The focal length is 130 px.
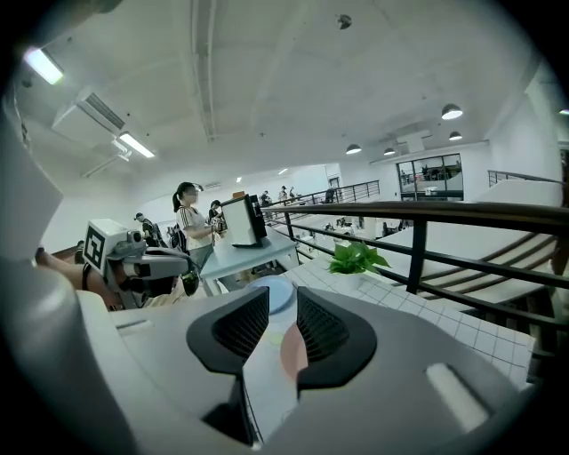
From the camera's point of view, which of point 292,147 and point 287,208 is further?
point 292,147

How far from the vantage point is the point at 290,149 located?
4.166 meters

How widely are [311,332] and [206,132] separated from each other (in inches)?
167.47

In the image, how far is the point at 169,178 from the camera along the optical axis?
3.065 m

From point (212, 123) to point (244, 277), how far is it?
357.7 centimetres

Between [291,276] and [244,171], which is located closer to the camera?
[291,276]

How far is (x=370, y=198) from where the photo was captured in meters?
6.036

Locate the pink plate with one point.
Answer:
(292,348)

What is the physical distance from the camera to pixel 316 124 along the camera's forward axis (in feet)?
12.443

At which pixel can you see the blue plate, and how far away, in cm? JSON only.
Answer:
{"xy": [273, 291], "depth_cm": 58.1}

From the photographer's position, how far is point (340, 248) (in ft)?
1.695

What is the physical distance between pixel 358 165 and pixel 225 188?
19.673 feet

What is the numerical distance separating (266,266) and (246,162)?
314.3cm

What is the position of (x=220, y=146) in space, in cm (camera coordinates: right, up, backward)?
(-191.8, 221.7, -338.2)

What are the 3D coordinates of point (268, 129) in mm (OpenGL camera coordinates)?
(-525, 2911, -3699)

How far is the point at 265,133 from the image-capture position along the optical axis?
12.059 feet

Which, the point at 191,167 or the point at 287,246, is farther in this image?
the point at 191,167

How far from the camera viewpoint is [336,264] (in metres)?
0.481

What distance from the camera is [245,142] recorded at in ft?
11.859
